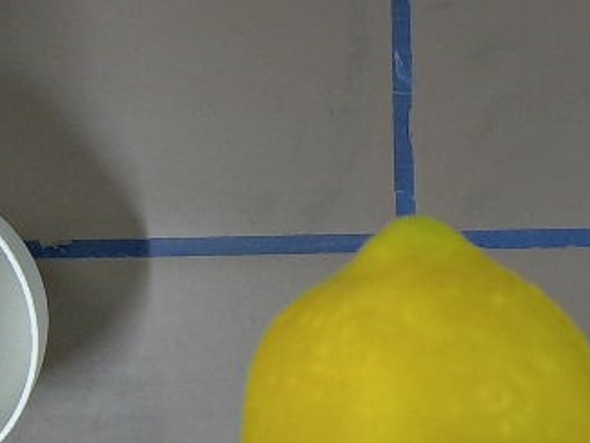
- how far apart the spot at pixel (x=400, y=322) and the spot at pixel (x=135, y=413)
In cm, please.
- Best guess: 35.7 centimetres.
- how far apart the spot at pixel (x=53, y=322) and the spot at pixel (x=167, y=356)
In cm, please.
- Best guess: 6.3 centimetres.
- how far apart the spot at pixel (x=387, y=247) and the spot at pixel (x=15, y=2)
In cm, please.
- Best guess: 34.4 centimetres.
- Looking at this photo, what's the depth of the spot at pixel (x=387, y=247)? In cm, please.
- The spot at pixel (x=387, y=247) sits about 14.9 centimetres away.
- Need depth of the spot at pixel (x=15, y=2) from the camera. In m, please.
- Somewhere near 0.434 metres.
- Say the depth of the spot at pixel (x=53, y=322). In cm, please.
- About 45.6 centimetres from the camera.
